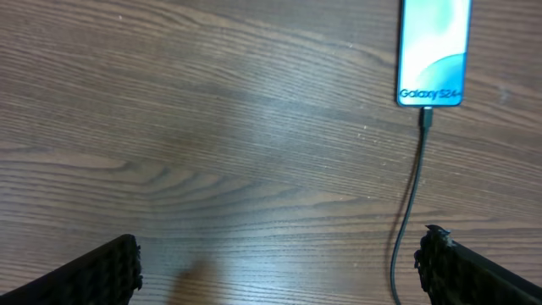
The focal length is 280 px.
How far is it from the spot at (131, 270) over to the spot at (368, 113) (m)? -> I'd say 0.277 m.
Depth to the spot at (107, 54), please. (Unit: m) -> Around 0.270 m.
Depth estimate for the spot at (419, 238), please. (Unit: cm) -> Estimated at 33.1 cm.
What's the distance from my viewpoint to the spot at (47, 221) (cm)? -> It's roughly 28.8 cm from the lens.
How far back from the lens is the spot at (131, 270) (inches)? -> Around 3.5 in.
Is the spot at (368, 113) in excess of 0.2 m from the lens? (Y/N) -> Y
